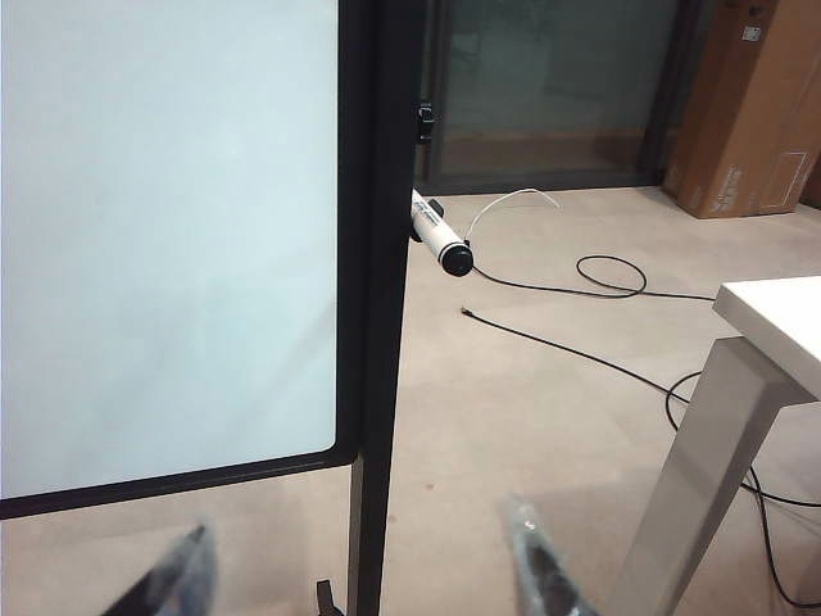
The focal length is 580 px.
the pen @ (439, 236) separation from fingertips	19.3 cm
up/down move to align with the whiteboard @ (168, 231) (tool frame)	3.5 cm down
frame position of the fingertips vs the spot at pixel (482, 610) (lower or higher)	higher
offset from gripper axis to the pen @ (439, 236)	1.5 cm right / 3.4 cm down
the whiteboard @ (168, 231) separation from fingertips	23.0 cm
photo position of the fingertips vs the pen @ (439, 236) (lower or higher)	lower
